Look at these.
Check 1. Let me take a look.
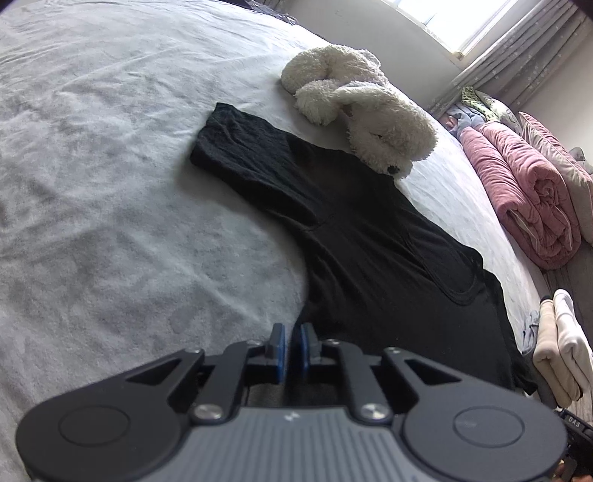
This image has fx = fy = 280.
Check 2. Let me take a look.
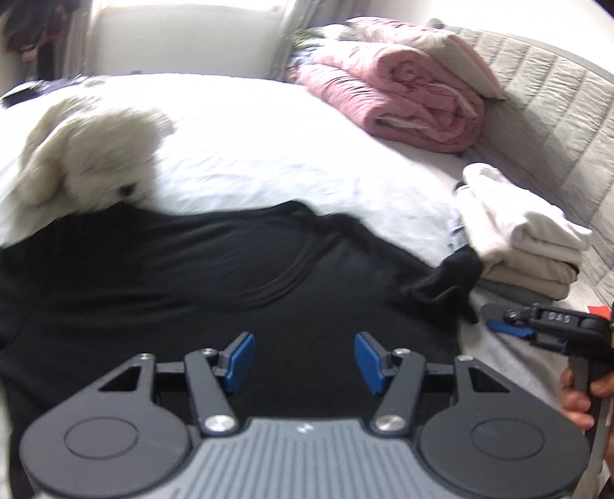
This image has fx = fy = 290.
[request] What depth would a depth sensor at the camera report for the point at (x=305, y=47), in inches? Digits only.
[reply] 64.1
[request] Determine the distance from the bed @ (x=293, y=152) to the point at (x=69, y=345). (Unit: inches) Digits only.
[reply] 18.1
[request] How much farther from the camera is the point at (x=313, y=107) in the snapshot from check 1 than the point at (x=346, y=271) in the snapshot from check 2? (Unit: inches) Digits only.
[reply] 2.3
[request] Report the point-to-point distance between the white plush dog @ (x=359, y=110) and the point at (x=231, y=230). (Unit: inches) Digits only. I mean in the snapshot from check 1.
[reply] 10.2
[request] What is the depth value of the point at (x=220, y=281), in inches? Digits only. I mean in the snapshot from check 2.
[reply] 9.1
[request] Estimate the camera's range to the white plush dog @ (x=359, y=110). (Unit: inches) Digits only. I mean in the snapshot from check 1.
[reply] 13.4
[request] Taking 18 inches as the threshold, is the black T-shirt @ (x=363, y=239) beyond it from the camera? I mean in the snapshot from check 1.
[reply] Nope.
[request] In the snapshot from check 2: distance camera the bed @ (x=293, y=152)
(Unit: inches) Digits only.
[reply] 20.0
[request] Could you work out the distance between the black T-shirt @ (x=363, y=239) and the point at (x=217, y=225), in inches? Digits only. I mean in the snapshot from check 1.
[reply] 5.3
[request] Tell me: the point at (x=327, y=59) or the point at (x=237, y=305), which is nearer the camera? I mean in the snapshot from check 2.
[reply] point at (x=237, y=305)
